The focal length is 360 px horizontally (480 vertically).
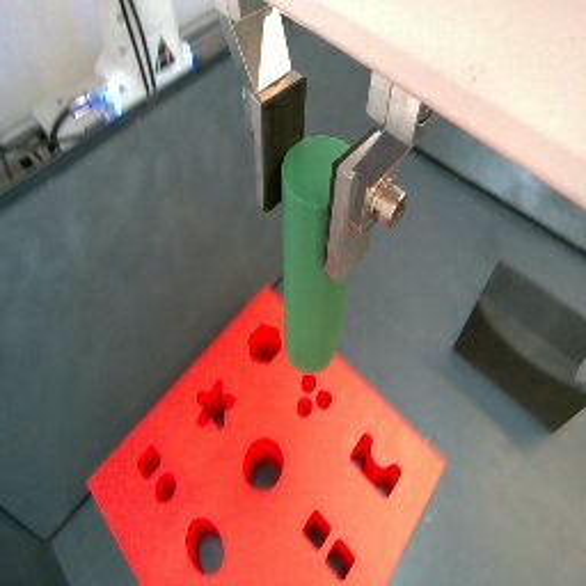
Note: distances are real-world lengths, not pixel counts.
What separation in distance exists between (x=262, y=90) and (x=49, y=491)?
0.361 m

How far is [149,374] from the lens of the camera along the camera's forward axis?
0.392m

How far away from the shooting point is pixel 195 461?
328 millimetres

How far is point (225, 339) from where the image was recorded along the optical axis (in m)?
0.386

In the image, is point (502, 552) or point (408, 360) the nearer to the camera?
point (502, 552)

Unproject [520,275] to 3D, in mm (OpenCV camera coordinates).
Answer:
(290, -18, 438)

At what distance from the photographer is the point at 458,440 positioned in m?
0.383

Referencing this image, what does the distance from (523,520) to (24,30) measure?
1.003 m

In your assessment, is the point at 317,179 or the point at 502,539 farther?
the point at 502,539

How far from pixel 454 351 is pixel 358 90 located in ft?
1.055

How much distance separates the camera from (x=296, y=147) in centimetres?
14.9

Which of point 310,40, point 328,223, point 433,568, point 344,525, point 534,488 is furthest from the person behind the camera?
point 310,40

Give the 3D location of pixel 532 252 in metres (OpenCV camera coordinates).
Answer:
(0.349, -0.045, 0.503)

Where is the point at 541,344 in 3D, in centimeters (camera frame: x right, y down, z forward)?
(30.7, 4.4, 42.6)

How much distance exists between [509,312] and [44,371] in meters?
0.523

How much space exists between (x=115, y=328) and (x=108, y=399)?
0.055 meters

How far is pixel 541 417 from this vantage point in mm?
386

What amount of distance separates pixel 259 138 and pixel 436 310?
38.5 cm

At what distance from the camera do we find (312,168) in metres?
0.149

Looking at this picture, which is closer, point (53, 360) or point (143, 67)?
point (53, 360)

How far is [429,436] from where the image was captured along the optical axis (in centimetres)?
38.6

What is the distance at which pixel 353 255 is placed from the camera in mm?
135

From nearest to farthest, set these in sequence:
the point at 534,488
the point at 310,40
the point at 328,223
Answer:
the point at 328,223 < the point at 534,488 < the point at 310,40
